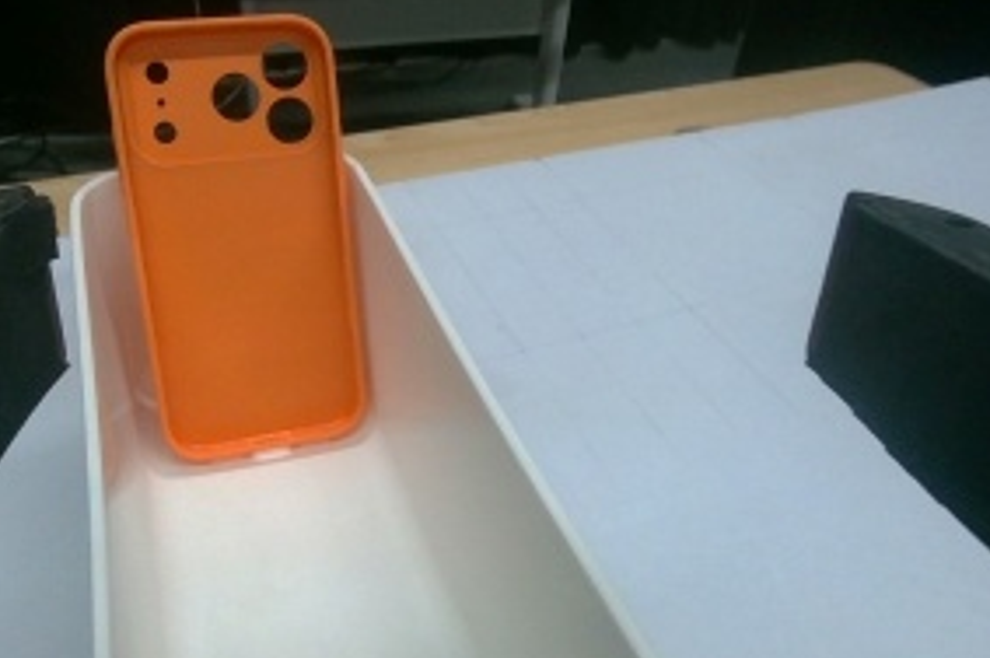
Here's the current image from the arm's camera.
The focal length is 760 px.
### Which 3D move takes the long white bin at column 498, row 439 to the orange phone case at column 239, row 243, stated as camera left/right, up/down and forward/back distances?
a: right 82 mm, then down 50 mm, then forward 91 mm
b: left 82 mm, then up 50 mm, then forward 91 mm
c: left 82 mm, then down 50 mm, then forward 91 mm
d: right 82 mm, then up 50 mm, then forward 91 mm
b

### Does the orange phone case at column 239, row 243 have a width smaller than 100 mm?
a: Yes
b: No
a

